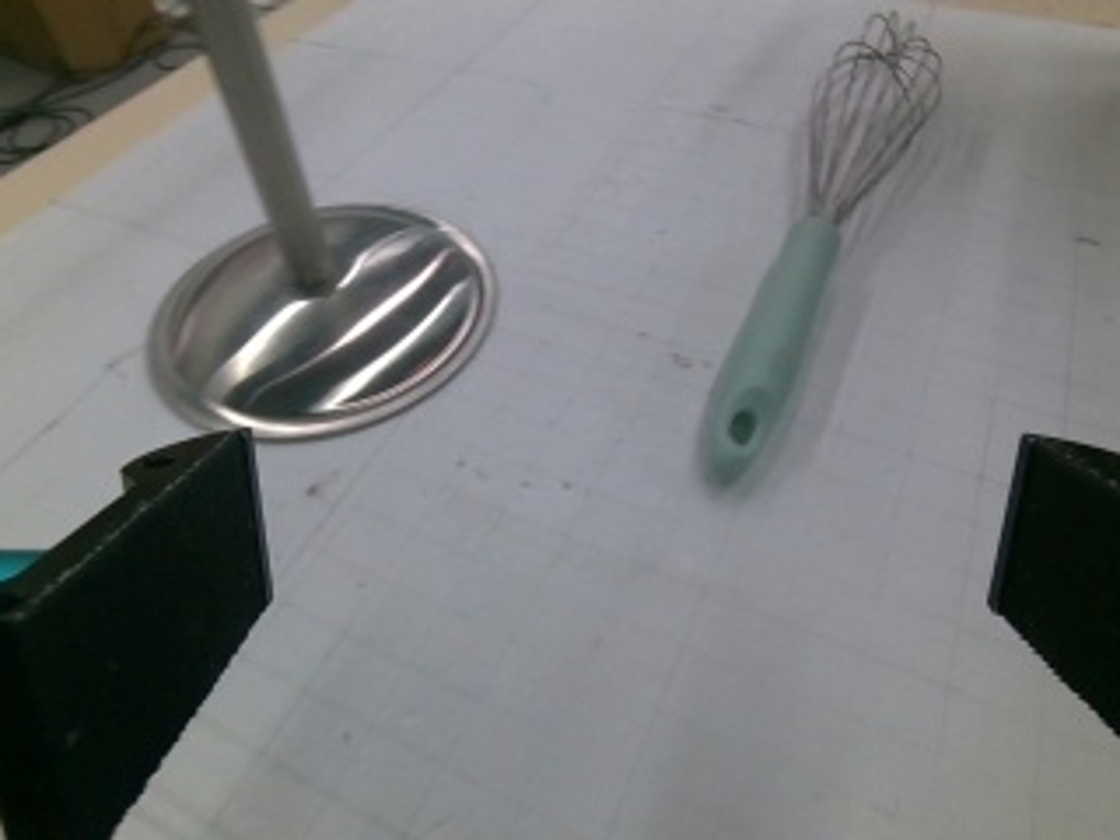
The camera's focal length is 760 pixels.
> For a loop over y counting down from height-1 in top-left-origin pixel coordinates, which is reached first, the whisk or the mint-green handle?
the mint-green handle
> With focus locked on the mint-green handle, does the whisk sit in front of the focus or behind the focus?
behind the focus
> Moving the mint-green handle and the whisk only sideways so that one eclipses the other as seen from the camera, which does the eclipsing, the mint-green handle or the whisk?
the mint-green handle
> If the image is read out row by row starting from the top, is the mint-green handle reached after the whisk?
yes
